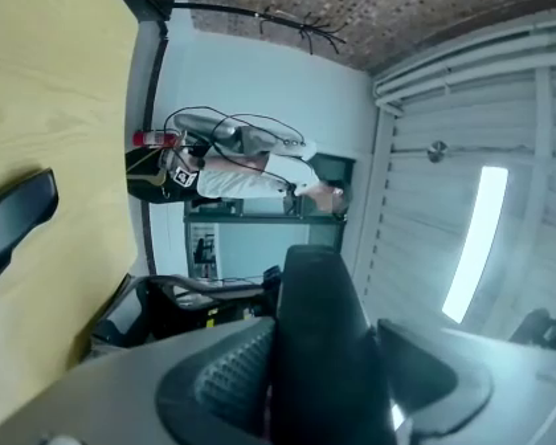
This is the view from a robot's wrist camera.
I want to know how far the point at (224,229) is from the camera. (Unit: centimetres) It's roughly 266.8 cm from the lens.
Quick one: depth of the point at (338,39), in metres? It's about 1.309 m away.
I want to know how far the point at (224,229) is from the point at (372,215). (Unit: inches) 77.6 in or so.
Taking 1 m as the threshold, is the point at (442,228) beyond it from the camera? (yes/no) yes
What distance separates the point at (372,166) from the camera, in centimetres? About 231.5 cm.
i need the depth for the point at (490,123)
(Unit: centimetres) Close to 98.4 cm.
